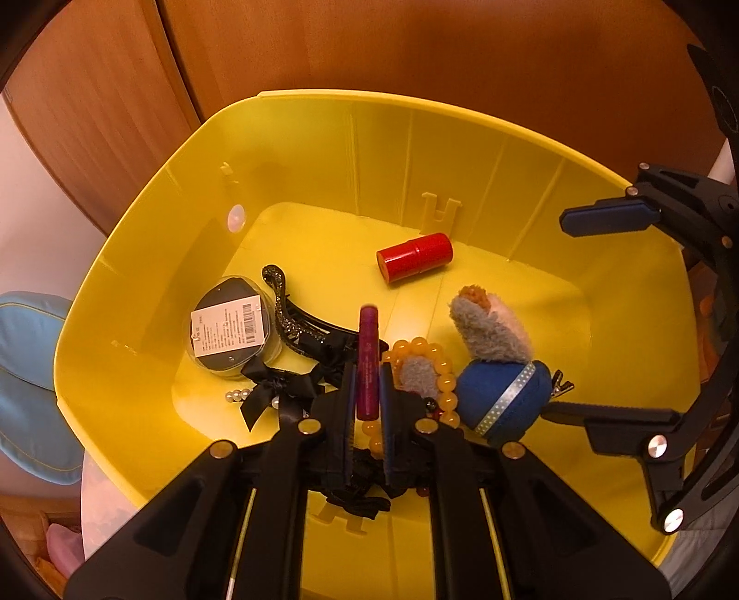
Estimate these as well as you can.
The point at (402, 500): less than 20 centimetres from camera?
yes
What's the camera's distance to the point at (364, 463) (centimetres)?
14.6 centimetres
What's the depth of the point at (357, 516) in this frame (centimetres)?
13.2 centimetres
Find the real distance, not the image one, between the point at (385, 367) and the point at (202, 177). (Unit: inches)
6.9 inches
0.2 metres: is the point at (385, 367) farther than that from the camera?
no
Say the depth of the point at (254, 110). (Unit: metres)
0.158 metres
